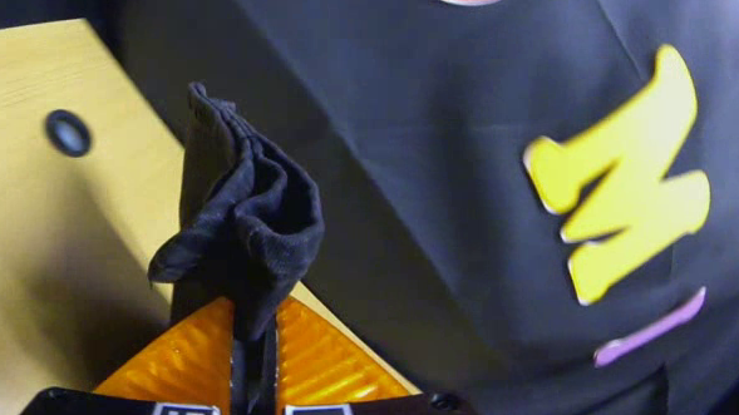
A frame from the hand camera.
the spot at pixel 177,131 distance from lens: 49 cm.
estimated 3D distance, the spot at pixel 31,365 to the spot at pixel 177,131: 40 cm.
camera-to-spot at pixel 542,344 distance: 69 cm.
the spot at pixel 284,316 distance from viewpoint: 12 cm.
